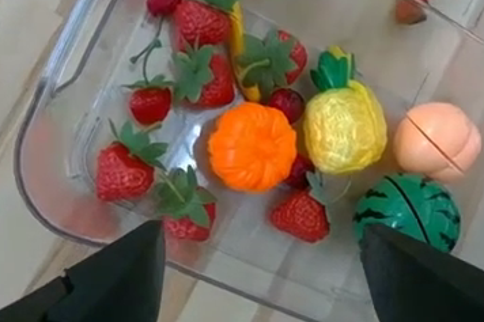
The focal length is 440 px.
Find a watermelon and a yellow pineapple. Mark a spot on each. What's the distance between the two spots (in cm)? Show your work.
Watermelon: pixel (408, 211), depth ≈ 24.7 cm
Yellow pineapple: pixel (346, 125), depth ≈ 24.9 cm
Offset across the image ≈ 5.9 cm
Depth offset = 24.9 − 24.7 = 0.2 cm
Total distance = √(offset across the image² + depth offset²) = √(5.9² + 0.2²) = 5.9 cm
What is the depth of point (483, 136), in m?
0.332
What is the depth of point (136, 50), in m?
0.266
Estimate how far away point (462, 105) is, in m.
0.328
